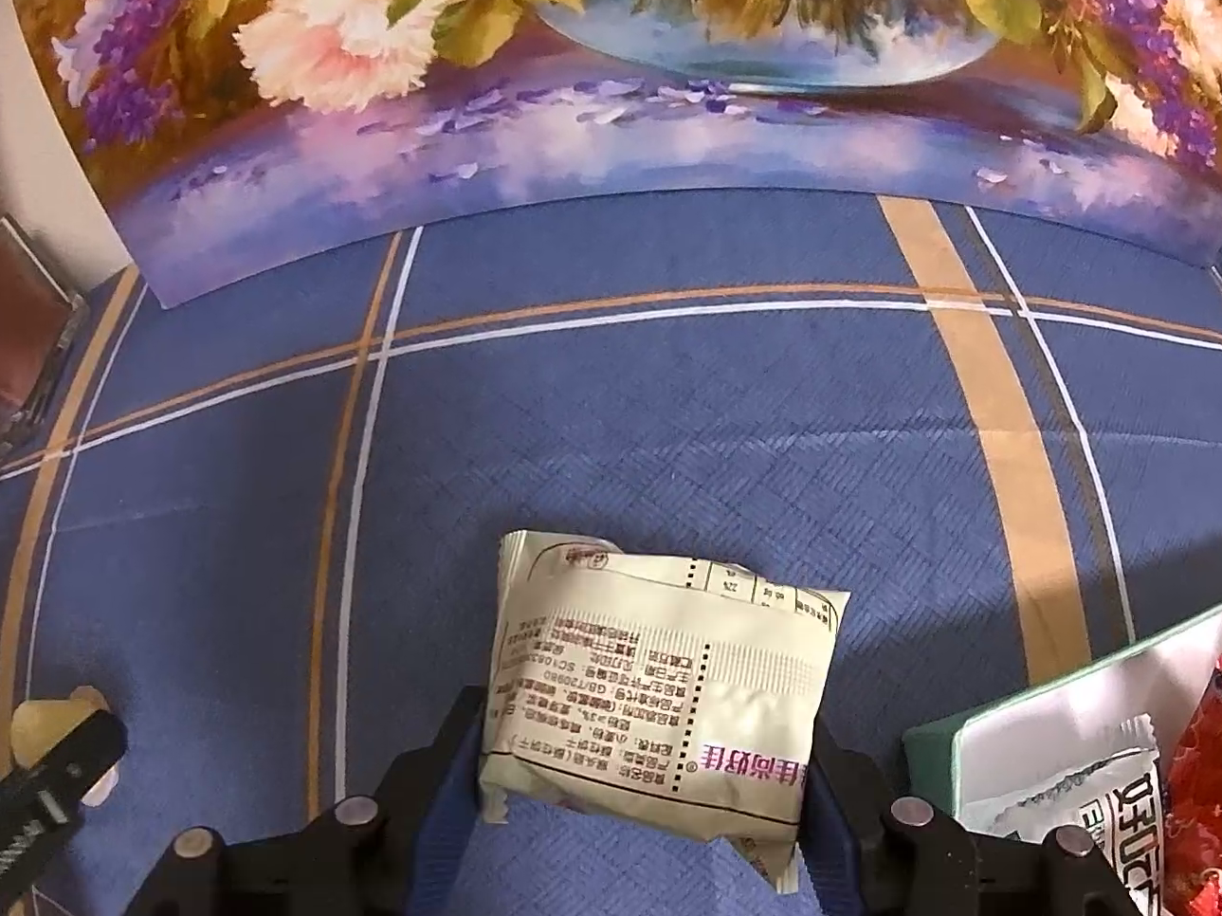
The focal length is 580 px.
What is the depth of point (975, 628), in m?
0.135
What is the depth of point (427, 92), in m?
0.156
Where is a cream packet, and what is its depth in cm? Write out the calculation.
Location: (660, 700)
Edges: (630, 820), (679, 558)
Span in the image = √((679 − 630)² + (820 − 558)²) = 267 px
Physical span ≈ 4.8 cm
Depth = focal length × physical span ÷ span in the image = 580 × 4.8 ÷ 267 = 10.4 cm
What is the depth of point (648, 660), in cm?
10.0
